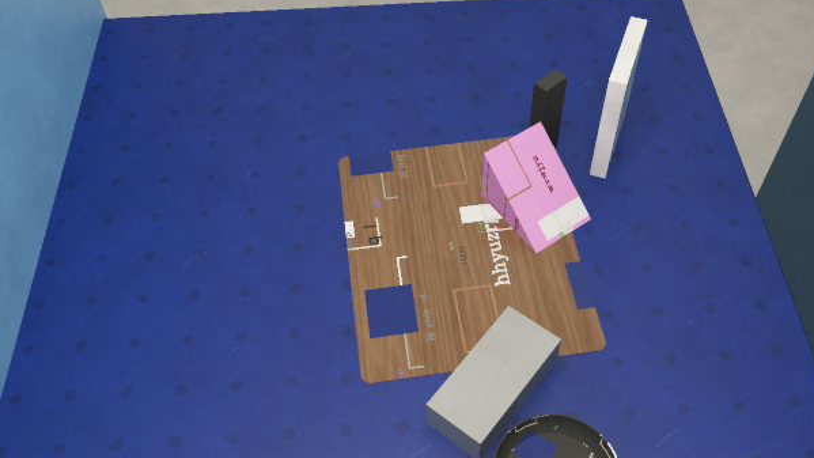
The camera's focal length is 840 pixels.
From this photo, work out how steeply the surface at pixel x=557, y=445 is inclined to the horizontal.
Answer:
~0°
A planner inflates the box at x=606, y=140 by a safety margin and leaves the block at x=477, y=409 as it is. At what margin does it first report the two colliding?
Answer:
~225 mm
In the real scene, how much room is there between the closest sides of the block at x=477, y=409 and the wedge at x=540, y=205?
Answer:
~97 mm
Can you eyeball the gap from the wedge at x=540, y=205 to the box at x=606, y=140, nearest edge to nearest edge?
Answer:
~42 mm
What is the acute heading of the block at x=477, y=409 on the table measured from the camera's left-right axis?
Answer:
~51°
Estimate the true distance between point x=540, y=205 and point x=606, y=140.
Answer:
~103 mm
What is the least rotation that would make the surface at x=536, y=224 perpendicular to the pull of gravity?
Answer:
~37°
